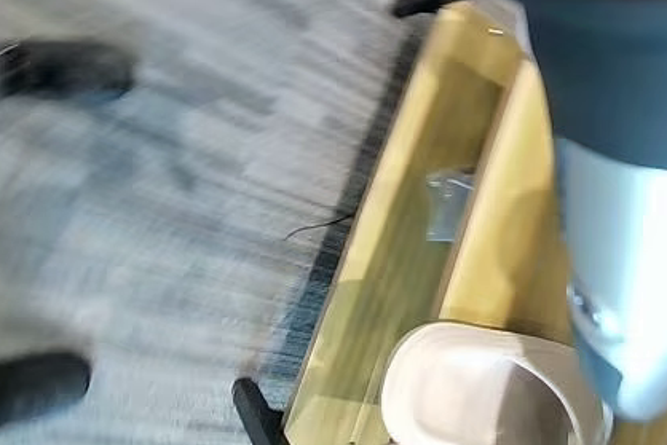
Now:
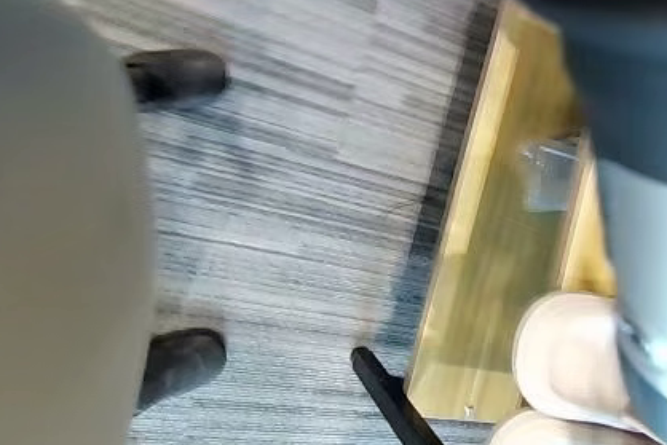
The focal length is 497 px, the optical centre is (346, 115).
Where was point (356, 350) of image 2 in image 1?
[239, 381]
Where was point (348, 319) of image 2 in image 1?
[234, 348]
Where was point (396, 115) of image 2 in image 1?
[313, 135]
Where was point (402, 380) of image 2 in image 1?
[282, 414]
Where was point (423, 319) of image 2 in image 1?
[310, 348]
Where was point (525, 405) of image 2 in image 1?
[391, 440]
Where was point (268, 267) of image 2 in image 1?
[154, 282]
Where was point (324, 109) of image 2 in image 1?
[238, 122]
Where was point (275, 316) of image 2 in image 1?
[154, 337]
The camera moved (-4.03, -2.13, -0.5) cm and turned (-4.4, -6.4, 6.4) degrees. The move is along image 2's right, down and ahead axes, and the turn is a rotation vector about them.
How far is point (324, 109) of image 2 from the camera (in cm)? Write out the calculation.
In image 1: (238, 122)
Lens distortion: small
Without the rotation = (238, 122) rotated by (4.4, 6.4, -6.4) degrees = (294, 93)
Parallax in x = 294 − 324 = -30 px
Pixels from centre = 294 − 346 = -52 px
Depth = (focal length × move right − pixels from centre × move ahead) ÷ parallax = (497 × (-4.03) − (-52) × (-0.5)) ÷ (-30) = (-2002.91 − 26) ÷ (-30) = -2028.91 ÷ (-30) = 67.6 cm
